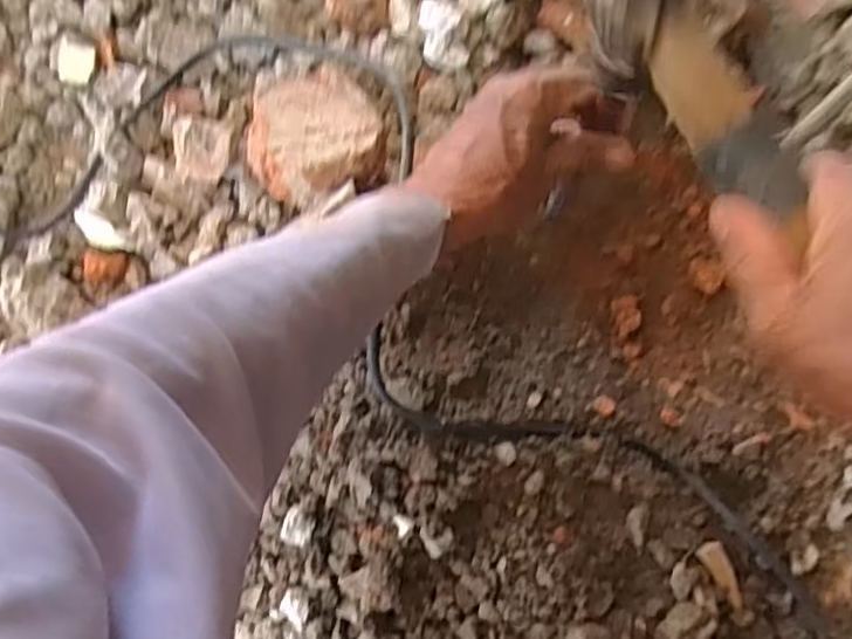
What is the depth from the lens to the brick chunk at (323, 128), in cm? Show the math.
Edges: (310, 72), (309, 205)
Actual size parallel to the image plane ≈ 9.0 cm
Size in pixels = √((310 - 309)² + (205 - 72)²) = 133 px
Focal length ≈ 770 px
Depth = focal length · actual size / size in pixels = 770 · 9.0 / 133 = 52.1 cm
